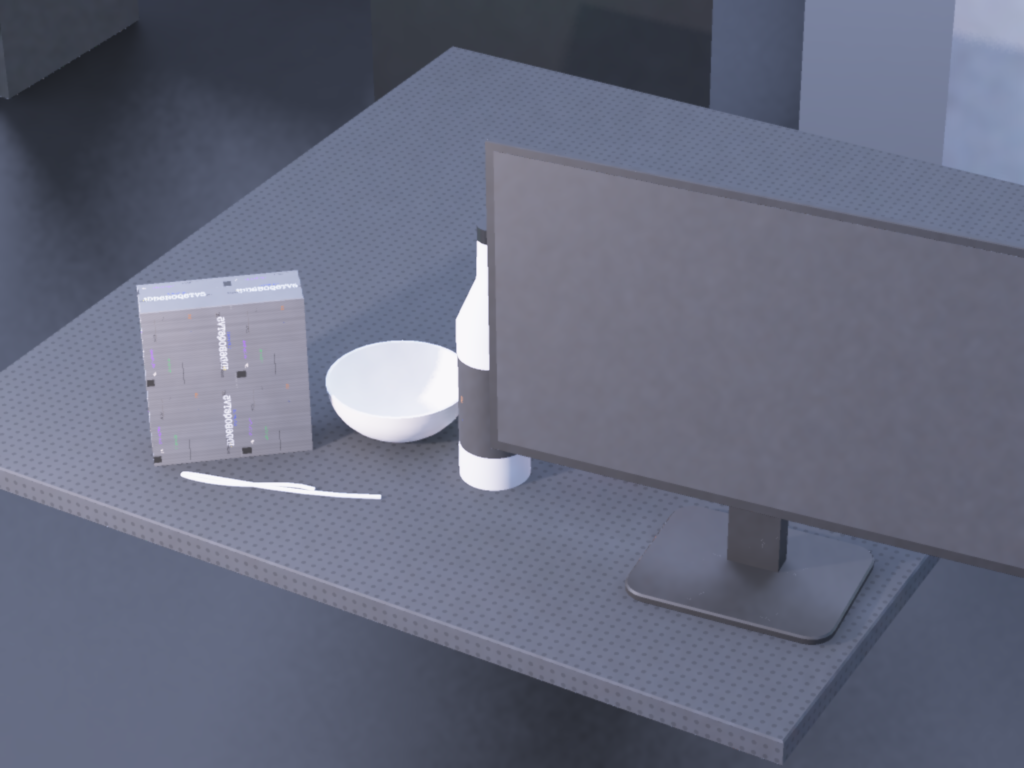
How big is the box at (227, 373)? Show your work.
Real span: about 20.1 cm
Opposite edges: (218, 278), (235, 457)
Apparent span = sqrt((235 - 218)^2 + (457 - 278)^2) = 180 px
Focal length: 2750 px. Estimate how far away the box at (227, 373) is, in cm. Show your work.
Distance = focal length * real span / apparent span = 2750 * 20.1 / 180 = 307.1 cm
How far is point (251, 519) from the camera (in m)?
2.87
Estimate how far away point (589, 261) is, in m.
2.66
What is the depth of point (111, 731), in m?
3.66
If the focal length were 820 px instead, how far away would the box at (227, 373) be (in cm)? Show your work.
Distance = focal length * real span / apparent span = 820 * 20.1 / 180 = 91.6 cm
